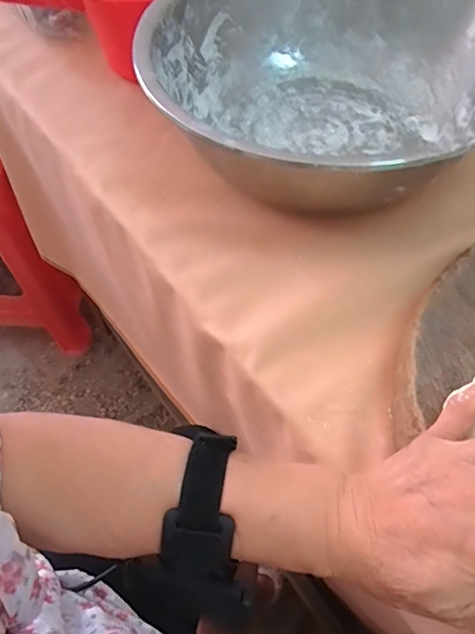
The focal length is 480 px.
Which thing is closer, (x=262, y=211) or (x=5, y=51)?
(x=262, y=211)

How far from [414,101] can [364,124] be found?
68mm

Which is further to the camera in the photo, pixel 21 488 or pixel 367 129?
pixel 367 129

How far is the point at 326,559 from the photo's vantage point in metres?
0.232

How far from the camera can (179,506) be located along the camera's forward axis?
0.238 m

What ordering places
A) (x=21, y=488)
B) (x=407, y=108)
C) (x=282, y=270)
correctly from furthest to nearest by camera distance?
(x=407, y=108) → (x=282, y=270) → (x=21, y=488)

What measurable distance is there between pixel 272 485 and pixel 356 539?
4.7 centimetres

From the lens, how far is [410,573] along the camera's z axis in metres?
0.216

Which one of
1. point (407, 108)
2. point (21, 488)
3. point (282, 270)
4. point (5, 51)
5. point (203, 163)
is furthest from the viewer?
point (5, 51)

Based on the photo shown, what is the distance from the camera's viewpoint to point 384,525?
230mm

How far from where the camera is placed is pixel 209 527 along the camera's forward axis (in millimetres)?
233

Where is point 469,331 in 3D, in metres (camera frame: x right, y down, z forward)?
(0.159, 0.011, 0.338)

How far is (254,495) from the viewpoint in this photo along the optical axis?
9.47 inches

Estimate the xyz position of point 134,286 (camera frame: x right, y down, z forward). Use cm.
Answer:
(-11.5, -3.2, 53.9)

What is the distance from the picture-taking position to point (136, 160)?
0.511 metres

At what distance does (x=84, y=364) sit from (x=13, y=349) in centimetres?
20.5

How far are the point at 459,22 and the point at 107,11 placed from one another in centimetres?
35.9

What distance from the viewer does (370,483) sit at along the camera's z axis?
0.252 meters

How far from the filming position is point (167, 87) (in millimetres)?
483

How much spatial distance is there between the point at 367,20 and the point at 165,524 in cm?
57.3

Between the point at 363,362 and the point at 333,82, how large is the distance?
0.376m

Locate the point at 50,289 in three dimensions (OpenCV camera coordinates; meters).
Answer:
(-0.415, -0.059, 1.061)
